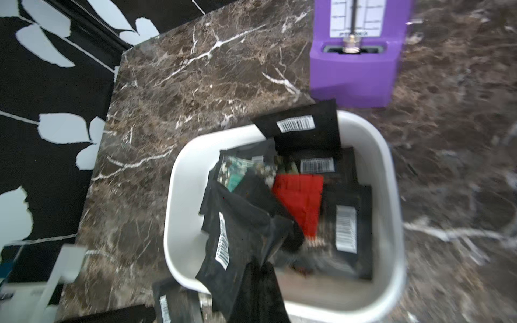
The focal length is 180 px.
The physical width of the tea bags comes out to 18mm.
From the viewpoint of this photo, the purple box is 185mm away.
